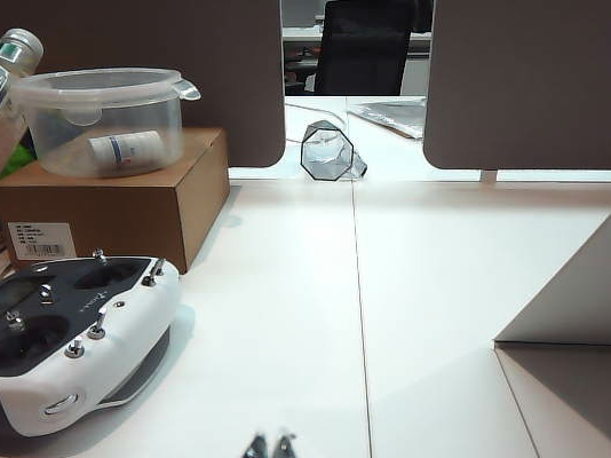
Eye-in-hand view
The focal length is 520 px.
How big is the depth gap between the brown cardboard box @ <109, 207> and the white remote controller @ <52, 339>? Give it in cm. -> 17.6 centimetres
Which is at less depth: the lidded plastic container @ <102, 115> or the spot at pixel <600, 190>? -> the lidded plastic container @ <102, 115>
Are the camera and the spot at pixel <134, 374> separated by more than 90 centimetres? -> no
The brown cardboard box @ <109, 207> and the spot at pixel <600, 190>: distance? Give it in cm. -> 64.7 centimetres
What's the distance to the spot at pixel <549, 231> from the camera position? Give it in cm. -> 59.9 centimetres
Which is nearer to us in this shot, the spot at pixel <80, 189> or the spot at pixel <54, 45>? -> the spot at pixel <80, 189>
